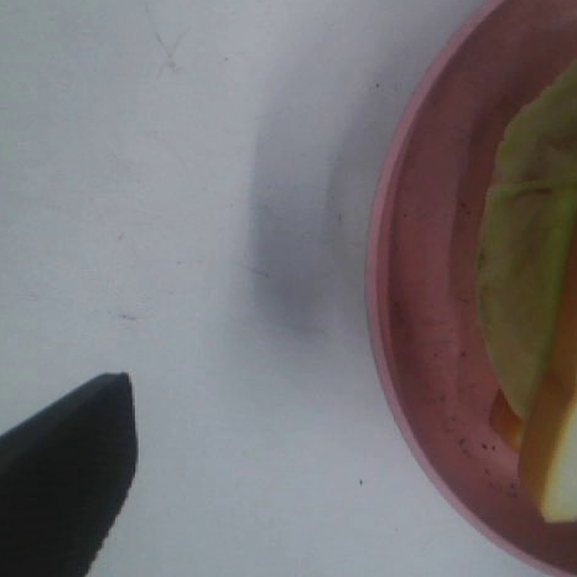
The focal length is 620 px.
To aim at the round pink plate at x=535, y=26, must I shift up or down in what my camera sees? up
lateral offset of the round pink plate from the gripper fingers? 5.1 centimetres to the right
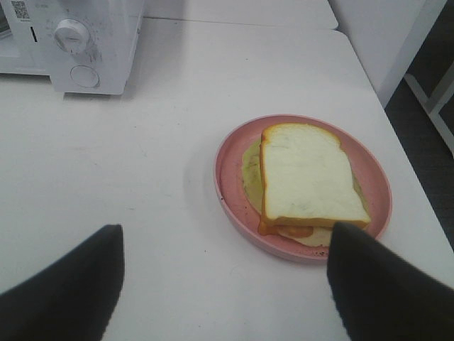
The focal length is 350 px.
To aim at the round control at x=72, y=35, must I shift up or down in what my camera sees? up
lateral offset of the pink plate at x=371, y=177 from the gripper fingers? 18.4 centimetres to the right
